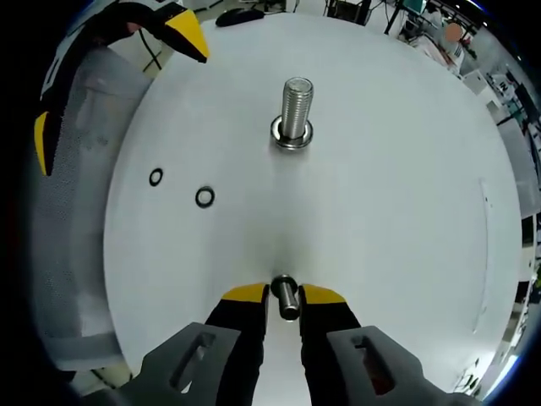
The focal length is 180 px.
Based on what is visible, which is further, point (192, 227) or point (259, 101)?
point (259, 101)

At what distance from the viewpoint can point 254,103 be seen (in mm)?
166

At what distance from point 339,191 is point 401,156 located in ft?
0.31

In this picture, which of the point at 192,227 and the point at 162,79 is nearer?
the point at 192,227

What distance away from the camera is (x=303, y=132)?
136 mm

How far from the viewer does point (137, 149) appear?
0.16 meters

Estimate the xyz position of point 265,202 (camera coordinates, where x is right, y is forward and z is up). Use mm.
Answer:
(-10, 143, 4)

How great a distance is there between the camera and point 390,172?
0.15 meters

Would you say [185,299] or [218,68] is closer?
[185,299]

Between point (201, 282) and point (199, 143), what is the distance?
0.13 metres

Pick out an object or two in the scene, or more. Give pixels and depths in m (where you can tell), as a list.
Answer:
- small bolt (286, 299)
- white table (405, 219): 0.141 m

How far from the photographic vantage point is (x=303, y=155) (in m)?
0.15

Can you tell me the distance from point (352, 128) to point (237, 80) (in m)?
0.15

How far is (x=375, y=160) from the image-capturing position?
0.15 metres

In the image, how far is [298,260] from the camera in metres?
0.13

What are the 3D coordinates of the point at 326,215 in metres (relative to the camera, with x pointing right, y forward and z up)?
(0.040, 0.141, -0.007)

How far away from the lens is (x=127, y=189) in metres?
0.15

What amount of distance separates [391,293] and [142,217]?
24.8 centimetres
